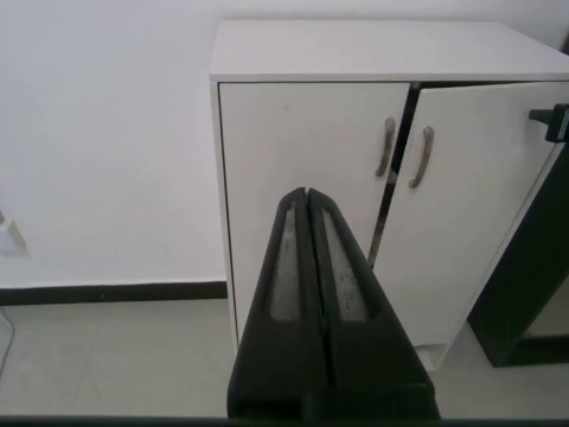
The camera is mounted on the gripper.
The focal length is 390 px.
The 3D distance between point [211, 222] and point [63, 329] comes to 18.4 in.
The direct distance between point [480, 397] and point [58, 19] works out to 43.1 in.
Measured in 3D, the distance from point [24, 55] to point [238, 266] is 19.0 in.
From where the picture was taken, point [464, 274] is about 26.7 in away.
From where the picture was taken, point [24, 55] is about 24.4 in away.
Of point [238, 266] and point [211, 222], the shallower in depth is point [238, 266].
